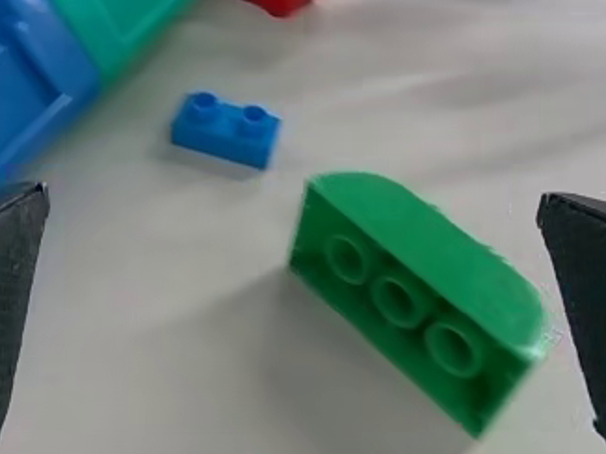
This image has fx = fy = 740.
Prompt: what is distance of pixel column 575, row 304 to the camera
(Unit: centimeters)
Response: around 9.9cm

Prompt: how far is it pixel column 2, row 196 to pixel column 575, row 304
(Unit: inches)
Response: around 2.9in

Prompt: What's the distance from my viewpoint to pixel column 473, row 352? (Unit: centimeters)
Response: around 15.4cm

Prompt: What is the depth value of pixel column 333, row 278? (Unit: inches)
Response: around 7.0in

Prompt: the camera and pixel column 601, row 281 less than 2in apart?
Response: no

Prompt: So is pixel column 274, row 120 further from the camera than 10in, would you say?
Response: no

